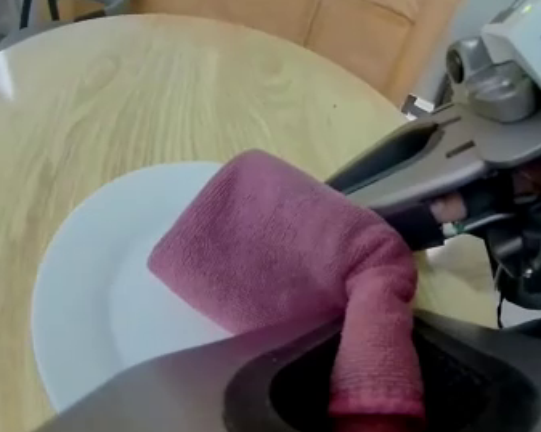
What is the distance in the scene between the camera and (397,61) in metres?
0.630

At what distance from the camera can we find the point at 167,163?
177mm

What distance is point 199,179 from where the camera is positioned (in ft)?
0.548

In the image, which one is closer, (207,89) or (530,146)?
(530,146)

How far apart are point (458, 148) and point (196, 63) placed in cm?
29.0

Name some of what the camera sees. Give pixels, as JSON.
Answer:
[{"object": "cloth", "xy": [273, 249]}]

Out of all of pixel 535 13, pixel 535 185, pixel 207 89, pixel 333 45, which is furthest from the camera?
pixel 333 45

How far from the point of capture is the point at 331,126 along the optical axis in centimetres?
23.8

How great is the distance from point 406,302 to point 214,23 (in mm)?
464

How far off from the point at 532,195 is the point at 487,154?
0.034m

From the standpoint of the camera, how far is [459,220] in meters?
0.083

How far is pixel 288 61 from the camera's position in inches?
12.29

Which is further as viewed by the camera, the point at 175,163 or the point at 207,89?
the point at 207,89

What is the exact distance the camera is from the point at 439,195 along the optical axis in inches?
3.18

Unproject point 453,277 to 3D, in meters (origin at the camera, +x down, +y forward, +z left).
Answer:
(0.052, 0.147, -0.134)

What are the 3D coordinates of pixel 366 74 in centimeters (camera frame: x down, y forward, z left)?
(-49.7, 70.8, -30.3)

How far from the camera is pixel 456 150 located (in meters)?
0.079

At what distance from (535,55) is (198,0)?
1.076 metres
